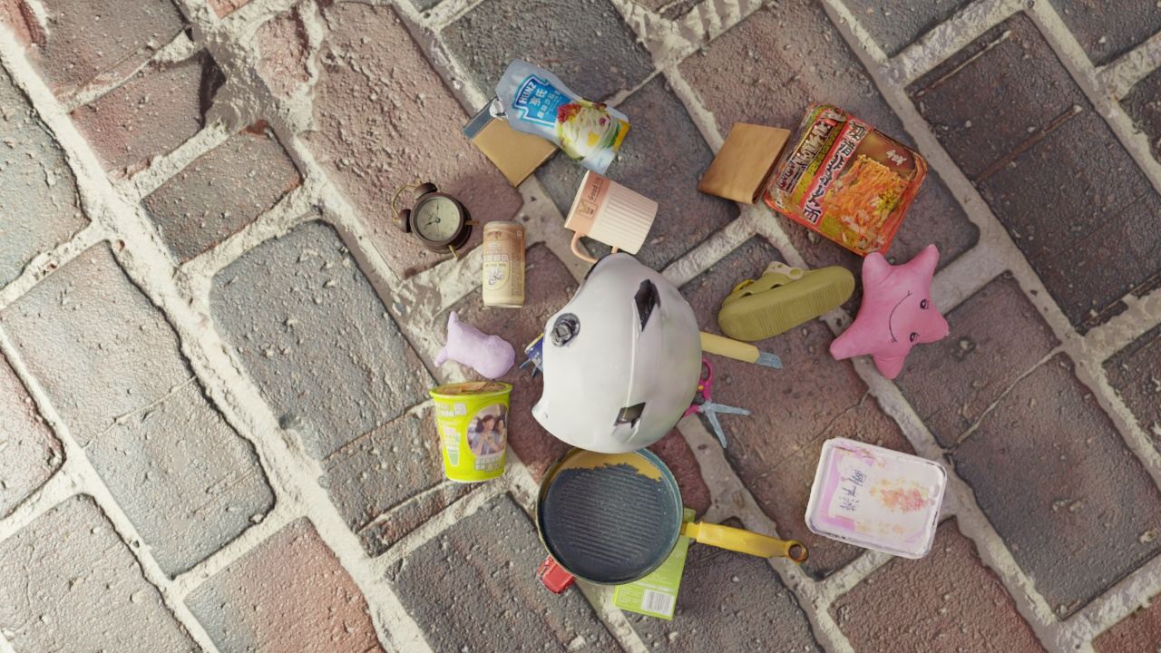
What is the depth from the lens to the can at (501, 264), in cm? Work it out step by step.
Opposite edges: (503, 221), (503, 307)
Physical size across the line of sight ≈ 12.0 cm
Size in the image = 307 - 221 = 86 px
Focal length ≈ 830 px
Depth = focal length * physical size / size in the image = 830 * 12.0 / 86 = 115.8 cm
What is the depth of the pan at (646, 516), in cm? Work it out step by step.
Opposite edges: (541, 543), (803, 545)
Physical size across the line of sight ≈ 34.6 cm
Size in the image = sqrt((803 - 541)^2 + (545 - 543)^2) = 262 px
Depth = focal length * physical size / size in the image = 830 * 34.6 / 262 = 109.6 cm
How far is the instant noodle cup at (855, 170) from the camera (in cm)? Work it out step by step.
Opposite edges: (787, 152), (905, 216)
Physical size across the line of sight ≈ 18.6 cm
Size in the image = sqrt((905 - 787)^2 + (216 - 152)^2) = 134 px
Depth = focal length * physical size / size in the image = 830 * 18.6 / 134 = 115.2 cm
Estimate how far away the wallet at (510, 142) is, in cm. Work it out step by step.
Opposite edges: (482, 108), (538, 167)
Physical size across the line of sight ≈ 11.6 cm
Size in the image = sqrt((538 - 482)^2 + (167 - 108)^2) = 81 px
Depth = focal length * physical size / size in the image = 830 * 11.6 / 81 = 118.9 cm
